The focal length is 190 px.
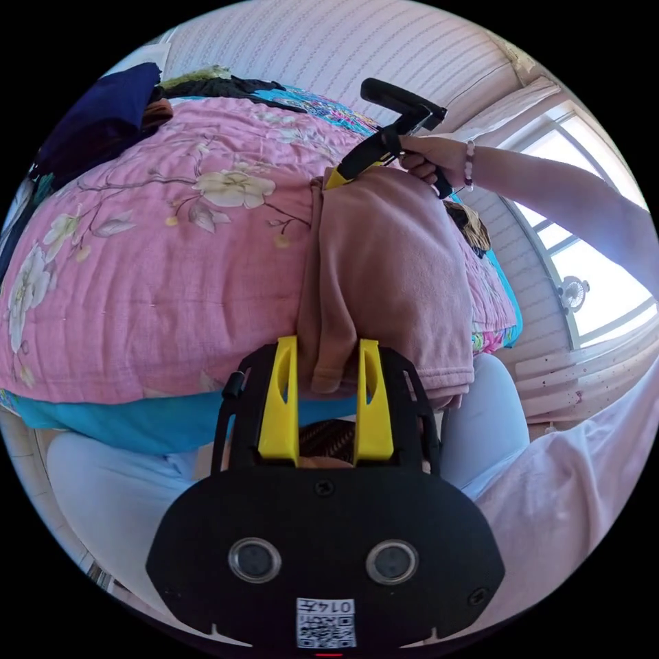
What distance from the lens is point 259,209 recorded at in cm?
17.0

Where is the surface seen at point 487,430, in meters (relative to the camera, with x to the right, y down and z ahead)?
(0.272, 0.162, 0.246)

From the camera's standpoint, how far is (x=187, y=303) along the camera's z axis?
118 millimetres

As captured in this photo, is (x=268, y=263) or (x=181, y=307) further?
(x=268, y=263)

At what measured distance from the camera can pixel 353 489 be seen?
4.5 cm

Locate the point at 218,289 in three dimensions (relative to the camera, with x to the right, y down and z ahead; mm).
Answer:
(-87, -36, 132)

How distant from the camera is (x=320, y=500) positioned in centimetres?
4.2

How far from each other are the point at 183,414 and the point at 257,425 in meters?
0.110

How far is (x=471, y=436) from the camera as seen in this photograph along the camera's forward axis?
25.8 centimetres

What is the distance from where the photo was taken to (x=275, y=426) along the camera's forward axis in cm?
6.8

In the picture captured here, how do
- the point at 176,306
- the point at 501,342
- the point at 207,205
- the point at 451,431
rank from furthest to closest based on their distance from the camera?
the point at 501,342
the point at 451,431
the point at 207,205
the point at 176,306

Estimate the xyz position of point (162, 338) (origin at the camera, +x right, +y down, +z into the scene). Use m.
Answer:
(-0.119, 0.002, 0.105)

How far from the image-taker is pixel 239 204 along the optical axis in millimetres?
159

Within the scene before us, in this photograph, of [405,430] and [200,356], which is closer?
[405,430]

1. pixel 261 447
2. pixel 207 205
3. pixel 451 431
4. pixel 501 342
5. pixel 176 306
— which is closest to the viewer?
pixel 261 447

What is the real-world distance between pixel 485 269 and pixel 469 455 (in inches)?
27.10

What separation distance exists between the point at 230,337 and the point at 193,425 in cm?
8.5

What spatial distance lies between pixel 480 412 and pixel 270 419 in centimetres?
38.6

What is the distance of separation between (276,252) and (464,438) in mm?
396

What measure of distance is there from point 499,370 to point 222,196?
579mm

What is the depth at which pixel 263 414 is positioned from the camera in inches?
2.84

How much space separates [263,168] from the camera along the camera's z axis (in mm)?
185

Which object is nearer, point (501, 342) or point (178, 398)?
point (178, 398)
